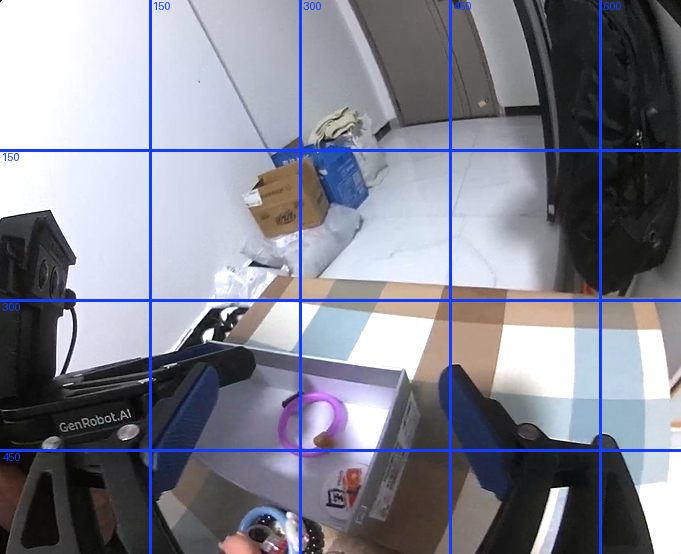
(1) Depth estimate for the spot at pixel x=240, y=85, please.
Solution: 111.2 centimetres.
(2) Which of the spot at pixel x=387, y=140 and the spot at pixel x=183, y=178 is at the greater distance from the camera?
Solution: The spot at pixel x=387, y=140.
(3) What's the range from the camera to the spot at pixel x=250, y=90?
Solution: 115.9 centimetres.
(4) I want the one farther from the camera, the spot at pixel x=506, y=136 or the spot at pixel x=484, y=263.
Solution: The spot at pixel x=506, y=136.
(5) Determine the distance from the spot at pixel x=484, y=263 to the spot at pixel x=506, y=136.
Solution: 119.1 centimetres.
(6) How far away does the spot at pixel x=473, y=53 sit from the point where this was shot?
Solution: 158.9 centimetres.
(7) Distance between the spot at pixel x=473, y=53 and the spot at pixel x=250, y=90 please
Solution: 159.5 centimetres.
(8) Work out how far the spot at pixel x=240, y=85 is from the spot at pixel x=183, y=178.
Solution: 52.7 centimetres.
